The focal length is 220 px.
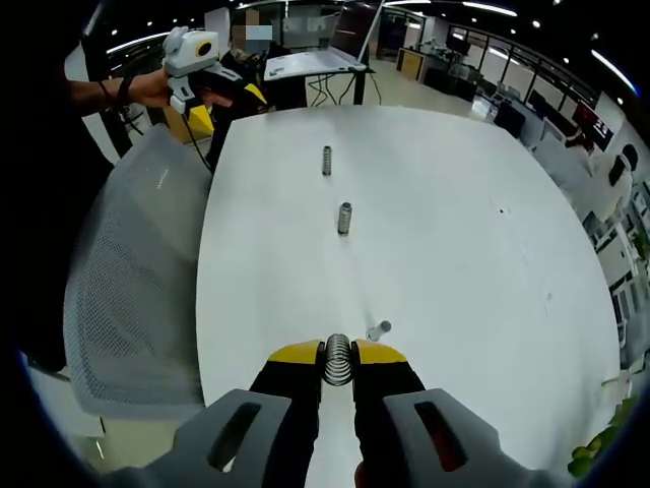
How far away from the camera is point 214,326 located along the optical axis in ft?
0.752

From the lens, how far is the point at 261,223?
0.314m

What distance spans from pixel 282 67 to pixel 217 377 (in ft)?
2.300

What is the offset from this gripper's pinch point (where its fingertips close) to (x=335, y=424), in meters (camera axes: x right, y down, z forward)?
(-0.001, 0.132, 0.053)

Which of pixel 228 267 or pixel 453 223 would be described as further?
pixel 453 223

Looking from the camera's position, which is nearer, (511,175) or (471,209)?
(471,209)

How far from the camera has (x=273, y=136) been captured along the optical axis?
450 mm

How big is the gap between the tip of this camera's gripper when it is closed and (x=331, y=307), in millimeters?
127

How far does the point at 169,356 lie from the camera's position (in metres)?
0.202

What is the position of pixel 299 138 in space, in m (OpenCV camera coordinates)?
(-0.077, -0.251, 0.443)

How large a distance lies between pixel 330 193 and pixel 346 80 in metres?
3.879

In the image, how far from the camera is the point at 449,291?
0.872ft

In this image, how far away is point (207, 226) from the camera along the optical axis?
1.013 ft

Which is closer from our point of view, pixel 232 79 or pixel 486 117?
pixel 232 79

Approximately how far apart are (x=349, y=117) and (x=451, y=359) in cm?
59.6

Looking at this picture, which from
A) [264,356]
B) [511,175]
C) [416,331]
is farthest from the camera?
[511,175]

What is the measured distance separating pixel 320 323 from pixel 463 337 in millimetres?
191

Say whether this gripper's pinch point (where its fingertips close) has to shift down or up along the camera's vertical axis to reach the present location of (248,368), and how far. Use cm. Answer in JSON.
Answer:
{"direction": "down", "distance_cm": 7.7}

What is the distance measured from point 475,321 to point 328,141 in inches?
17.56

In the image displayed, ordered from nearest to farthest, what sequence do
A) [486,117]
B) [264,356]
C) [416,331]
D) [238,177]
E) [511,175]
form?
[264,356] → [416,331] → [238,177] → [511,175] → [486,117]

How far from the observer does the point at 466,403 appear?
0.182 m

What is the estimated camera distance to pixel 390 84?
3.070 meters

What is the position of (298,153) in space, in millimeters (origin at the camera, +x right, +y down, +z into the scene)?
(-72, -198, 411)

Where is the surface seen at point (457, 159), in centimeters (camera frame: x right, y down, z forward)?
(31.4, -22.6, 44.4)

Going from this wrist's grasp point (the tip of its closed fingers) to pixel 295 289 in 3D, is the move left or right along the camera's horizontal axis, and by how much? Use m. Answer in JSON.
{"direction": "left", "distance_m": 0.051}

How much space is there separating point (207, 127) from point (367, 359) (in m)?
0.277

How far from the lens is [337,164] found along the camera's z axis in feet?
1.294
